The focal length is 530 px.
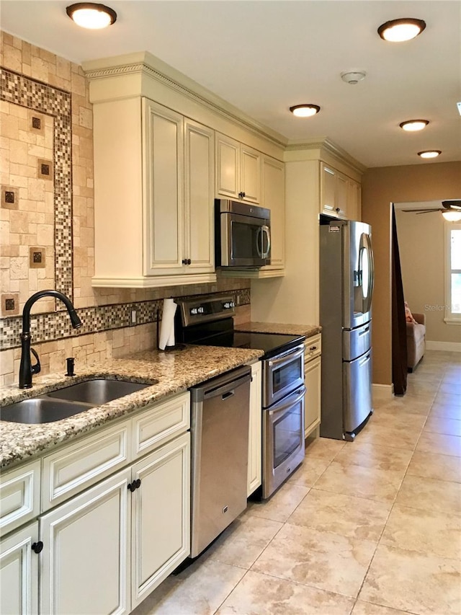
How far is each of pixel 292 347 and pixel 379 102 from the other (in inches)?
64.4

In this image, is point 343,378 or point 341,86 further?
point 343,378

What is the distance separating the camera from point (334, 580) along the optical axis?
242cm

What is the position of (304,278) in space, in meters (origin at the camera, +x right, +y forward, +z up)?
(0.60, 4.33, 0.24)

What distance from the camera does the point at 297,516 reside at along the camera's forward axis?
3029 millimetres

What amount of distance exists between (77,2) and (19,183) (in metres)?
0.76

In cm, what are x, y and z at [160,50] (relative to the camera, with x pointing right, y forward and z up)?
(-33, 248, 120)

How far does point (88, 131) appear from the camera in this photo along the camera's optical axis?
8.76 ft

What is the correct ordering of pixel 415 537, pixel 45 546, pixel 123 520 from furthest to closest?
1. pixel 415 537
2. pixel 123 520
3. pixel 45 546

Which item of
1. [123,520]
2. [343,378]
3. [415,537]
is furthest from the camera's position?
[343,378]

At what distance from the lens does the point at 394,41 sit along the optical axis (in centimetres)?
237

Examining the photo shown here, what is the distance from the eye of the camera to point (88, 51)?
97.5 inches

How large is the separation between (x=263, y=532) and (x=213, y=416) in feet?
2.66

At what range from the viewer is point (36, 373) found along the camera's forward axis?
233 centimetres

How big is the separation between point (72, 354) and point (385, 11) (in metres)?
2.03

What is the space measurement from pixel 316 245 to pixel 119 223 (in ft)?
6.71

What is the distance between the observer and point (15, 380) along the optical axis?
2.27 metres

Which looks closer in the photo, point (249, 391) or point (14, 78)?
point (14, 78)

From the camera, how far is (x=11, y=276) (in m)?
2.25

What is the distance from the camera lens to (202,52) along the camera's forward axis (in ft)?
8.21

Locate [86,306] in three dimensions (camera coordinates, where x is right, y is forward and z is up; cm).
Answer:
(-73, 268, 0)

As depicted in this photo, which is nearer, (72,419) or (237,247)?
(72,419)

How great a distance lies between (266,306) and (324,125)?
152 cm
